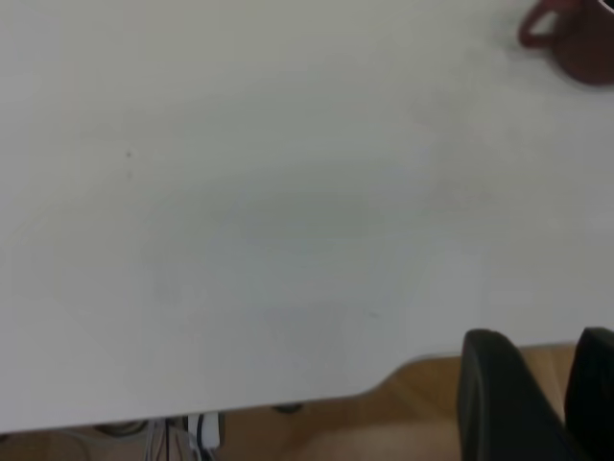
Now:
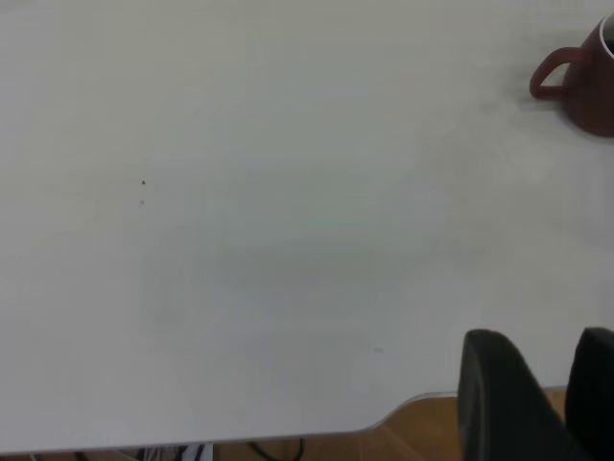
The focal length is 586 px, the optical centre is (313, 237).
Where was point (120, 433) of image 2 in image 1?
[125, 409]
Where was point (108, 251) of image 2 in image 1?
[98, 228]
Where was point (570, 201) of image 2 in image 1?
[560, 153]
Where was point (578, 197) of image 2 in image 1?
[568, 149]
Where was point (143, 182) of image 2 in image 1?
[127, 155]
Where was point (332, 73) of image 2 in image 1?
[314, 28]
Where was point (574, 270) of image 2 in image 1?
[564, 224]
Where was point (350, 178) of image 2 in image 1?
[338, 140]
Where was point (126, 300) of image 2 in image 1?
[120, 277]
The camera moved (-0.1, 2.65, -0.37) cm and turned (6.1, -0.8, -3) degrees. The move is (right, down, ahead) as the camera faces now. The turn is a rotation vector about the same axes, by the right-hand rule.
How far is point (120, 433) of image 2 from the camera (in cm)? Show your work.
Same point in image 1: (125, 409)
Lens distortion: small
With the camera's turn undone = (125, 409) rotated by (-6.1, 0.8, 3) degrees = (117, 468)
Disparity in y = 468 - 433 = 35 px
Pixels from centre = 468 - 237 = 231 px
Depth = (focal length · move down - pixels from centre · move ahead) / disparity = (586 · 2.65 - 231 · (-0.37)) / 35 = (1552.9 - (-85.47)) / 35 = 1638.37 / 35 = 46.8 cm
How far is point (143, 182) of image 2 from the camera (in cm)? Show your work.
Same point in image 1: (127, 155)
Lens distortion: small
With the camera's turn undone = (127, 155) rotated by (-6.1, 0.8, 3) degrees = (141, 209)
Disparity in y = 209 - 182 = 27 px
Pixels from centre = 209 - 237 = -28 px
Depth = (focal length · move down - pixels from centre · move ahead) / disparity = (586 · 2.65 - (-28) · (-0.37)) / 27 = (1552.9 - 10.36) / 27 = 1542.54 / 27 = 57.1 cm
